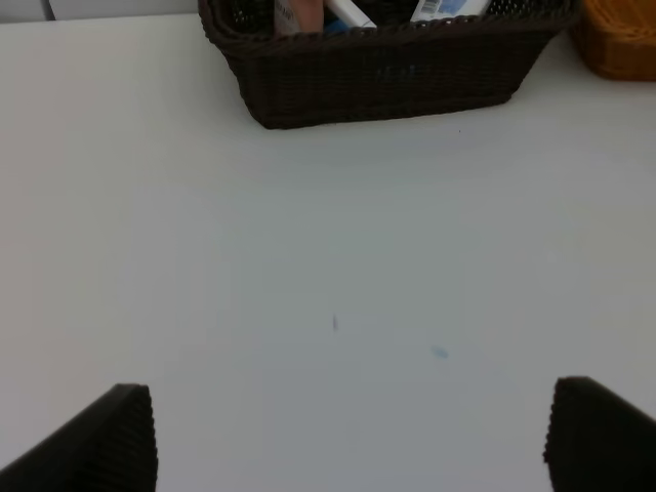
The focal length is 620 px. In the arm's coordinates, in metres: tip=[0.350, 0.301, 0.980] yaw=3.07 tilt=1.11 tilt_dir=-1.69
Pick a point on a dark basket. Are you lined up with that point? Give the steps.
Dark basket: at (390, 72)
Spot straight below the gripper: below the image
Offset right in the image ≈ 0.057 m
Offset up in the image ≈ 0.341 m
Image right, in the arm's axes = (cos(yaw), sin(yaw)) = (cos(3.07), sin(3.07)) = (-0.997, 0.072)
Image up, in the arm's axes = (-sin(yaw), cos(yaw)) = (-0.072, -0.997)
Move = offset right × image right + offset up × image up = 0.057 × (-0.997, 0.072) + 0.341 × (-0.072, -0.997) = (-0.081, -0.336) m
Goal = tip + move = (0.350, 0.301) + (-0.081, -0.336) = (0.269, -0.035) m
Distance to move = √((-0.081)² + (-0.336)²) = 0.346 m
Lined up (within 0.02 m)? 0.346 ≥ 0.02, so no
